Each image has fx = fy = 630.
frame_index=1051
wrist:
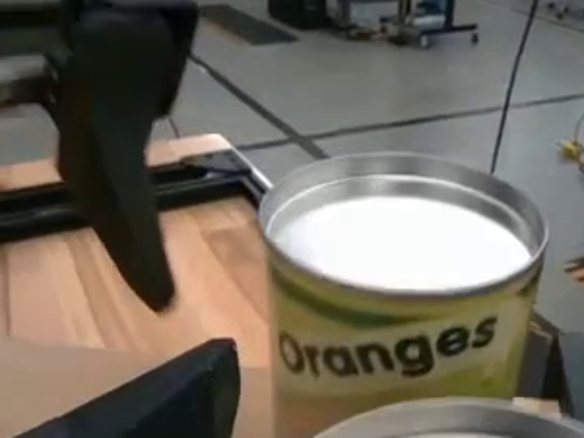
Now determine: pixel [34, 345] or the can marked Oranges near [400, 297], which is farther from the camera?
Farther: pixel [34, 345]

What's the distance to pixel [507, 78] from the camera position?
4.02 m, roughly.

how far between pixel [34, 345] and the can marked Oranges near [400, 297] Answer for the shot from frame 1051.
I'd say 0.19 m.

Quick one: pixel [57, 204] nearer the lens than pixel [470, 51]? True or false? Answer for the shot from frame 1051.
True.

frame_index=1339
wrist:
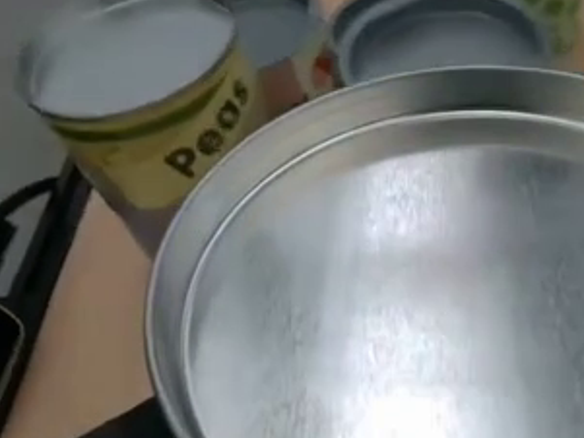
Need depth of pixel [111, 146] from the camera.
It's 0.19 m away.

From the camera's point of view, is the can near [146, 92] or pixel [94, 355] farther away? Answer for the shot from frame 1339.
Pixel [94, 355] is the more distant one.

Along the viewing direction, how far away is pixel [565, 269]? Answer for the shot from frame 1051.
Depth: 2.06 m.

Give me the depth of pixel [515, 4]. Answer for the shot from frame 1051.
5.57 m.

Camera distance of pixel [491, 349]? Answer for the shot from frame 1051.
The camera is 0.13 m from pixel [491, 349].

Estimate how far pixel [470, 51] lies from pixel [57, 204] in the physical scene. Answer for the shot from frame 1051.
Approximately 4.38 m.

